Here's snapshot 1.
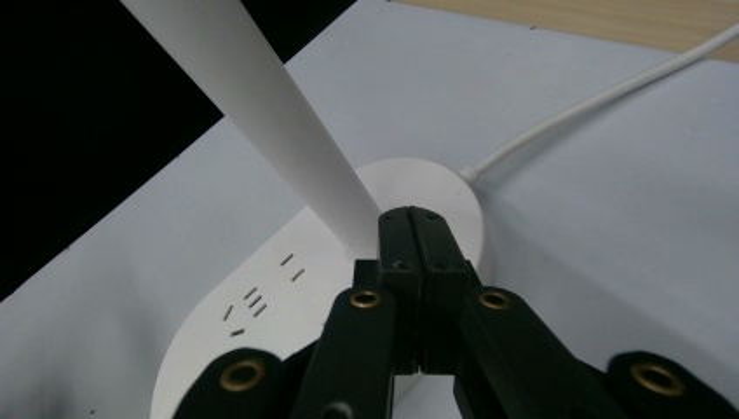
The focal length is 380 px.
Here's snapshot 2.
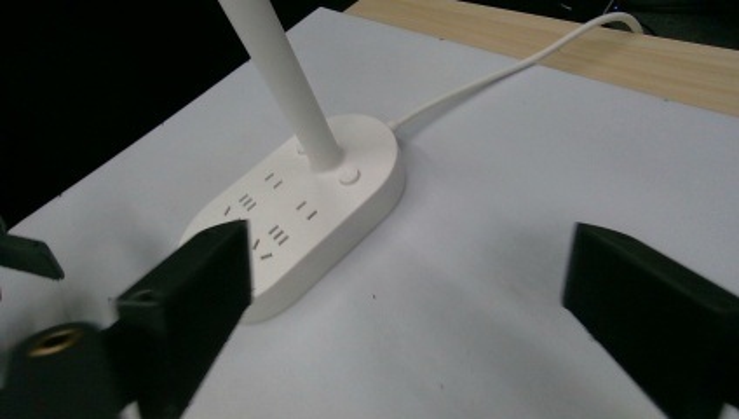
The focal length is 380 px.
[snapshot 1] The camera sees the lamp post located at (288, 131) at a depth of 11.2cm.
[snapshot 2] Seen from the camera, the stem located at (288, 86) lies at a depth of 21.2cm.
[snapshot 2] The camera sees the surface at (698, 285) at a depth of 6.5cm.
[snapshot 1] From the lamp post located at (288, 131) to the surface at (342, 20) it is 33.5cm.
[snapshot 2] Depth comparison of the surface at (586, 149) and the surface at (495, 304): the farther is the surface at (586, 149).
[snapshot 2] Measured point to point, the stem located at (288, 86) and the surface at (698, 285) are 19.7cm apart.
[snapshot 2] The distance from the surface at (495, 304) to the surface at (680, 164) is 14.5cm.
